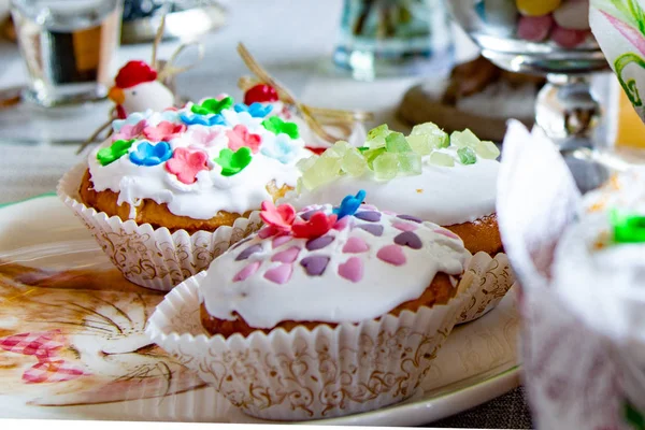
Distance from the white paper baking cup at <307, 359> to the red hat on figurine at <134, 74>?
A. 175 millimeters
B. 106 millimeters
A.
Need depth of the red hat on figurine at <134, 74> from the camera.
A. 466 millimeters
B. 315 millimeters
A.
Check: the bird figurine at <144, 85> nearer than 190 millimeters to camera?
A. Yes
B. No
B.
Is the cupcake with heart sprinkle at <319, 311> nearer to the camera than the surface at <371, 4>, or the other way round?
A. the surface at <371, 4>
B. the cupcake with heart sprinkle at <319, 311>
B.
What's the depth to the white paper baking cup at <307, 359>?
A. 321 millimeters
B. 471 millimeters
A.
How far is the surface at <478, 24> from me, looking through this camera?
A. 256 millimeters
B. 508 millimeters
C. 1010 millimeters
B.
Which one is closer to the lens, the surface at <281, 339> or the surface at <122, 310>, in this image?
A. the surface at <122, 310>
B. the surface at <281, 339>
B.
